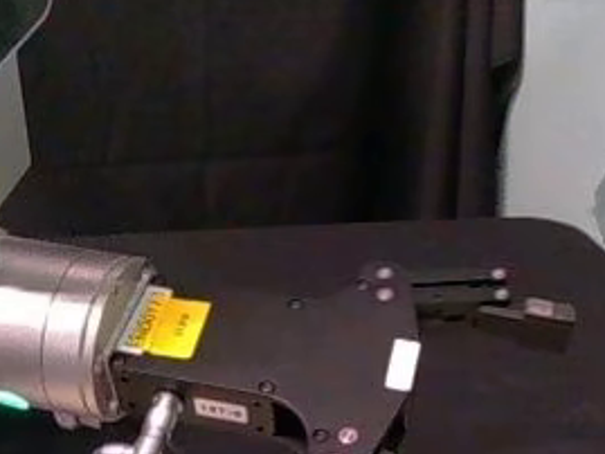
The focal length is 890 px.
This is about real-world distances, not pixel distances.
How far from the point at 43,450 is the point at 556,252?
429 millimetres

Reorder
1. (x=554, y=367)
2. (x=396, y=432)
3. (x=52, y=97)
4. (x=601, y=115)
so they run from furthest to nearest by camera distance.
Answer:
(x=52, y=97) → (x=601, y=115) → (x=554, y=367) → (x=396, y=432)

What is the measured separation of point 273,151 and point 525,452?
0.516m

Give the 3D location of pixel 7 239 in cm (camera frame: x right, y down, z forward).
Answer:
(-10.0, 0.5, 31.7)

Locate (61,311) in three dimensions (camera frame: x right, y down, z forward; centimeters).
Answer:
(-7.6, 2.7, 29.1)

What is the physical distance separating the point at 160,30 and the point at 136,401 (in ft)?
1.977

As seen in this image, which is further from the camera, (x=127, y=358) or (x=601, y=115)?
(x=601, y=115)

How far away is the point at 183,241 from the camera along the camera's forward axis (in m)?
0.747

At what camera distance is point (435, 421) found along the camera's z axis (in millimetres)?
482

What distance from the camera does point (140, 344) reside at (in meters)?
0.293

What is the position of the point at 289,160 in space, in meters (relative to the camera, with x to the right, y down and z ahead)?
(-0.011, -0.066, 0.914)

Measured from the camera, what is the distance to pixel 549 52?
2.592ft

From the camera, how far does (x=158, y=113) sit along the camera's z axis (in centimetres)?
86.8

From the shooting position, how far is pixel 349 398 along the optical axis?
27.2 cm

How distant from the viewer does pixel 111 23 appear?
32.80 inches

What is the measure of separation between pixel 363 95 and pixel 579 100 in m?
0.243

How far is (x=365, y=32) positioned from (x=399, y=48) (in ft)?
0.120

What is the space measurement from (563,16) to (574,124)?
9.4cm

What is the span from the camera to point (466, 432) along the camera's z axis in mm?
472

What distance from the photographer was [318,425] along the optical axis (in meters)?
0.265

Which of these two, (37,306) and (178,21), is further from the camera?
(178,21)

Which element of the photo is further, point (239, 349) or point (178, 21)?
point (178, 21)

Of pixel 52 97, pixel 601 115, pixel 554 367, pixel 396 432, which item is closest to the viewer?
pixel 396 432
